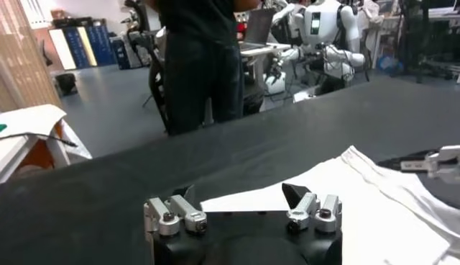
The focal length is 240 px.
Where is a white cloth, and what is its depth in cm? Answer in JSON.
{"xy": [401, 227], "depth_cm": 28.6}
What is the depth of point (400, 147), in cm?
44.9
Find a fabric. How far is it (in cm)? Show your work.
Pixel: (203, 66)
Opposite edges: (164, 82), (243, 82)
Size in pixels = 243 − 164 = 79 px
Actual size ≈ 37.7 cm
Distance from the camera = focal length × actual size / size in pixels = 240 × 37.7 / 79 = 114.5 cm
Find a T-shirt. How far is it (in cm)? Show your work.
Pixel: (202, 19)
Opposite edges: (163, 21), (235, 21)
Size in pixels = 235 − 163 = 72 px
Actual size ≈ 31.2 cm
Distance from the camera = focal length × actual size / size in pixels = 240 × 31.2 / 72 = 104.0 cm
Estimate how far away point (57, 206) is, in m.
0.41
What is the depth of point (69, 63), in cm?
593.7
